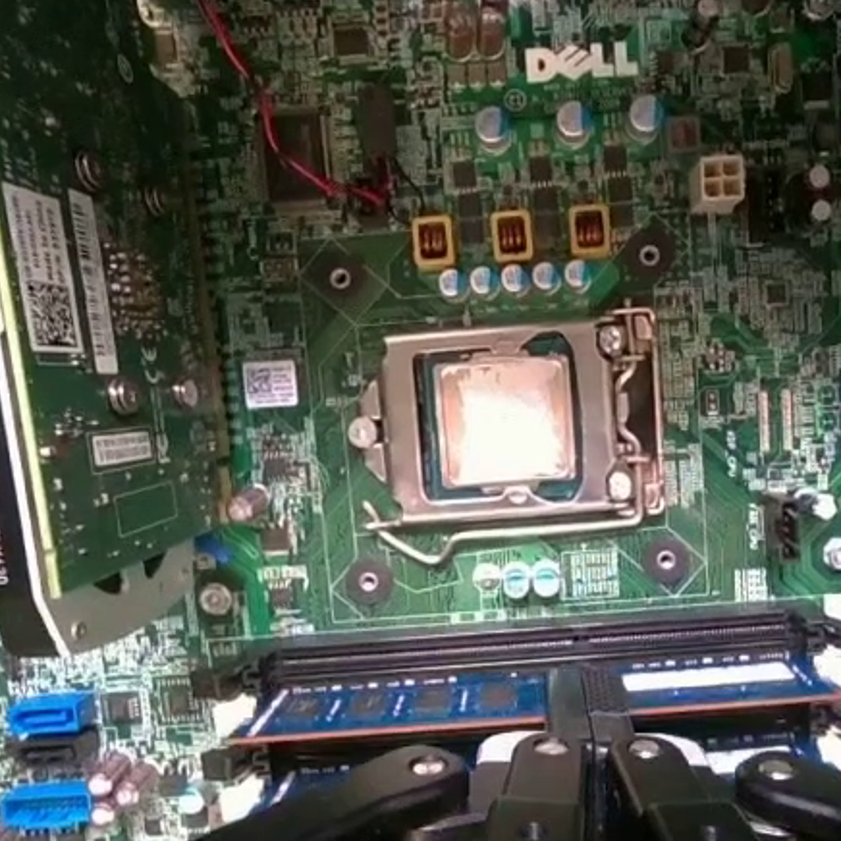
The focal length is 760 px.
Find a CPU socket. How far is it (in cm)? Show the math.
Pixel: (500, 427)
Edge pixels: (363, 455), (660, 420)
Apparent size = √((660 - 363)² + (455 - 420)²) = 299 px
Real size ≈ 7.3 cm
Distance from the camera = focal length · real size / apparent size = 760 · 7.3 / 299 = 18.6 cm
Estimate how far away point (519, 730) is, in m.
0.171
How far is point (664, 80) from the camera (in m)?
0.180
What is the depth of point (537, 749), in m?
0.121
